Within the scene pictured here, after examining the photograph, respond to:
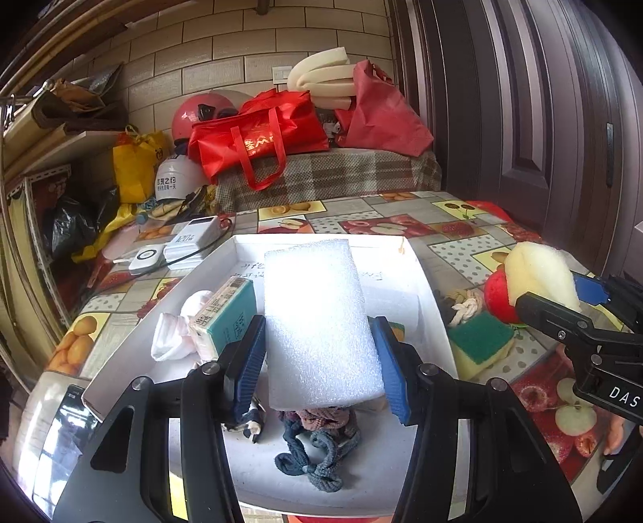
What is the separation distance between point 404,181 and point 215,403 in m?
0.767

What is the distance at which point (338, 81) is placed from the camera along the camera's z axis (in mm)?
639

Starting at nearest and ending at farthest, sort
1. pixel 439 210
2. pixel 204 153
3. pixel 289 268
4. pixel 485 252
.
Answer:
1. pixel 289 268
2. pixel 485 252
3. pixel 439 210
4. pixel 204 153

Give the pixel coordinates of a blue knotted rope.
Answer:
(318, 463)

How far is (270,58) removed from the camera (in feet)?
2.449

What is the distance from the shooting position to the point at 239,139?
23.38 inches

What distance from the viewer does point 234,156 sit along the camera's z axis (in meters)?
0.596

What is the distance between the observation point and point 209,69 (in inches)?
27.89

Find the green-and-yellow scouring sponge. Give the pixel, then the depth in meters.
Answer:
(478, 342), 0.157 meters

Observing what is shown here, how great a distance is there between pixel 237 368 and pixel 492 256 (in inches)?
15.54

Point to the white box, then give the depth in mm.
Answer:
(434, 322), 173 mm

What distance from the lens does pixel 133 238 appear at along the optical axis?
2.029 feet

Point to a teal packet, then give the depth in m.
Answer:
(225, 318), 0.173 m

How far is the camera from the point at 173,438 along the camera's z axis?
0.118 m

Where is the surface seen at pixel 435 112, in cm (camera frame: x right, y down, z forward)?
(42.0, -53.8, 69.7)

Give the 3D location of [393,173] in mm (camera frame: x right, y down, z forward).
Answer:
(227, -274, 697)

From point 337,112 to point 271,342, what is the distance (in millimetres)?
855

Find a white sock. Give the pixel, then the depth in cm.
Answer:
[177, 334], 16.9 cm

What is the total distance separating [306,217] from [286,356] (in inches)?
17.52

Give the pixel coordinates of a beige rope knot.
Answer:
(466, 306)

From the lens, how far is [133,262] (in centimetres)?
34.2

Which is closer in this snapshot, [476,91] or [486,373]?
[486,373]

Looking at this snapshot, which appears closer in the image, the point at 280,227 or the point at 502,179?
the point at 280,227
